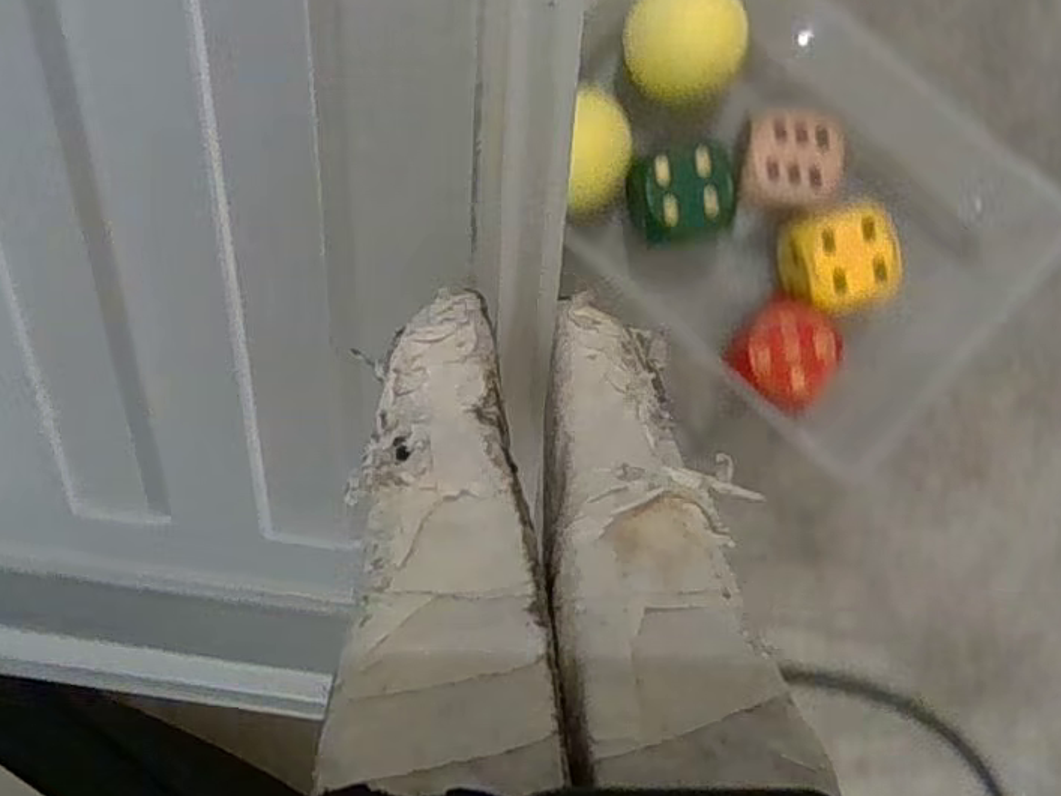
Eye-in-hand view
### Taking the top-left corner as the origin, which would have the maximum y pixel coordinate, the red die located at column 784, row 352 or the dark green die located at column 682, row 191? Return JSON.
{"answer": "the red die"}

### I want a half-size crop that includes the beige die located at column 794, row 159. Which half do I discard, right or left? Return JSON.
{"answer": "left"}

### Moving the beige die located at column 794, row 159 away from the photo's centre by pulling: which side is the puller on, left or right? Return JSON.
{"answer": "right"}

